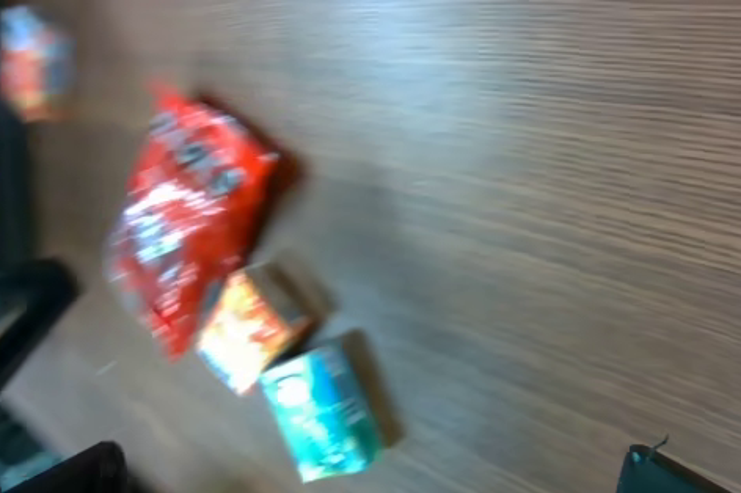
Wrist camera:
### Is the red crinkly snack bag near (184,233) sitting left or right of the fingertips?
Left

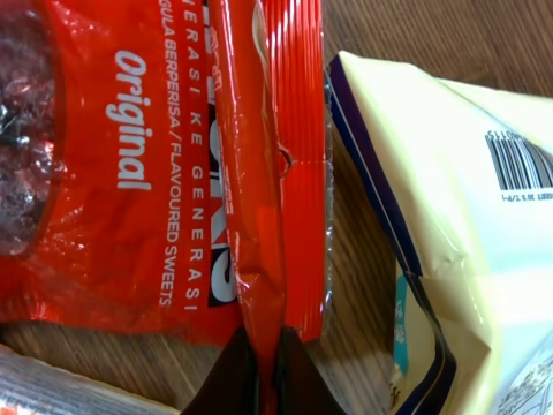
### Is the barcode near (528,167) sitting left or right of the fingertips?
Right

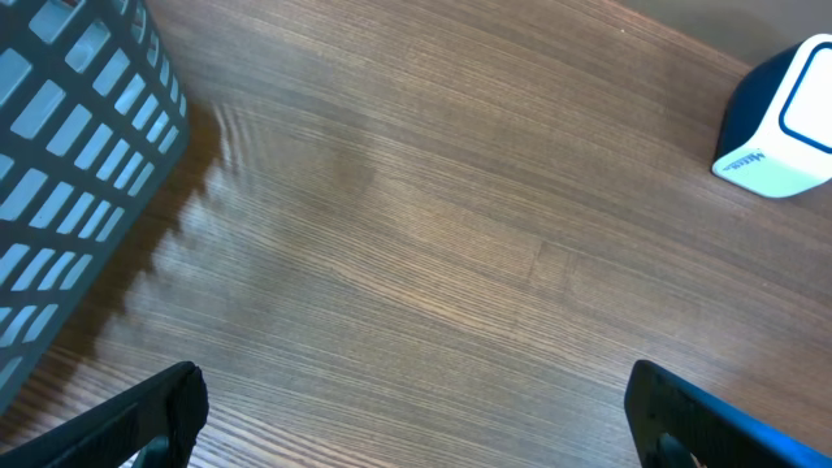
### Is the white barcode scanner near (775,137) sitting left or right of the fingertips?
Right

